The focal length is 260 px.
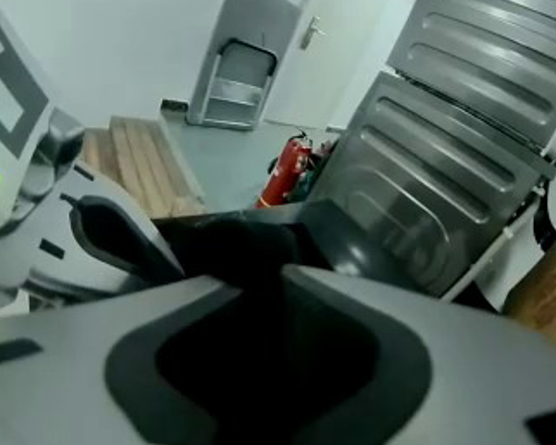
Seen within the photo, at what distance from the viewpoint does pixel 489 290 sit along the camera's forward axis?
103.7 cm

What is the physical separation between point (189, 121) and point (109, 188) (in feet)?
5.994

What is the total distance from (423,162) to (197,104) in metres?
1.568

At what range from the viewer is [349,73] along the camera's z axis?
101.74 inches

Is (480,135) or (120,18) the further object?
(120,18)

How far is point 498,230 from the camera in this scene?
526 millimetres

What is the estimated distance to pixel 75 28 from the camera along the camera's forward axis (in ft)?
3.200

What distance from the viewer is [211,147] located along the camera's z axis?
66.79 inches

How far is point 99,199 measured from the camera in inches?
5.89

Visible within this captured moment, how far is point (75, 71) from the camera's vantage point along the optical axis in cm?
115.9

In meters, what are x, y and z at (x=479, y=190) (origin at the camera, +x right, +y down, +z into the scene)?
(0.477, -0.046, 0.537)

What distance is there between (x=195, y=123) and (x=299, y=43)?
3.980 feet

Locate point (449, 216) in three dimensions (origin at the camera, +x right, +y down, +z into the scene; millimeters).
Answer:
(429, 7, 604)

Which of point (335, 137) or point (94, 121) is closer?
point (94, 121)

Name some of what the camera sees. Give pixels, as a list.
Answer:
- black bag [228,240]

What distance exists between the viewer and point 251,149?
1915 millimetres

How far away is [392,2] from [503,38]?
2842mm
